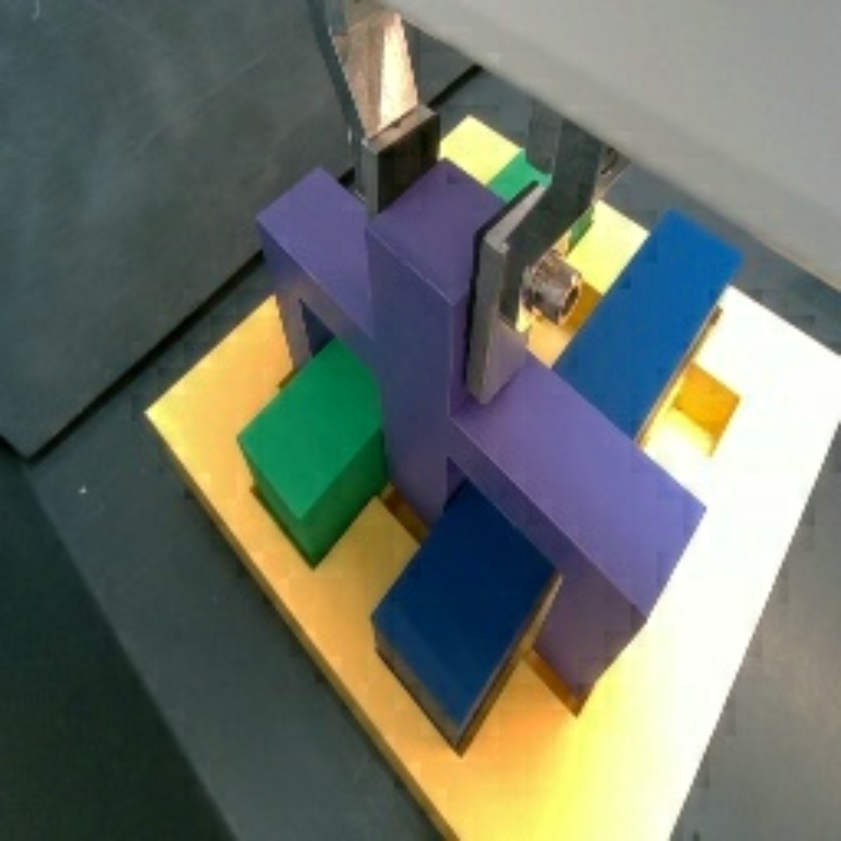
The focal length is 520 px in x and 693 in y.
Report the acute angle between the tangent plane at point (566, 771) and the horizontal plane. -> roughly 2°
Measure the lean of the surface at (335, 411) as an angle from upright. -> roughly 88°
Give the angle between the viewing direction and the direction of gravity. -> roughly 35°
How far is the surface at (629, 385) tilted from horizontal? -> roughly 0°
